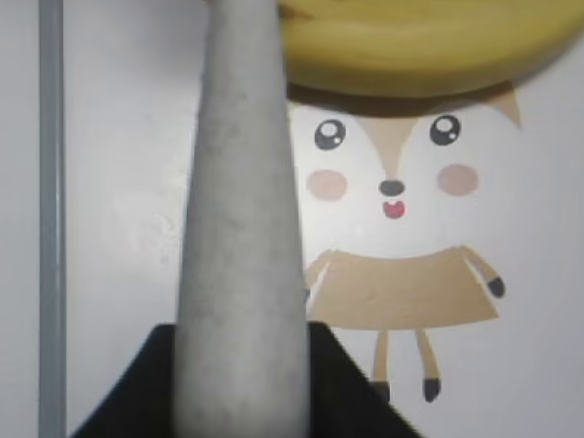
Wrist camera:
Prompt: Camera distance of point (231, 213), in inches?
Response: 3.8

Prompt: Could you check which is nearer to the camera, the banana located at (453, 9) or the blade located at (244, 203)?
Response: blade

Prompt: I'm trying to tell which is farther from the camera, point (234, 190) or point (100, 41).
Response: point (100, 41)

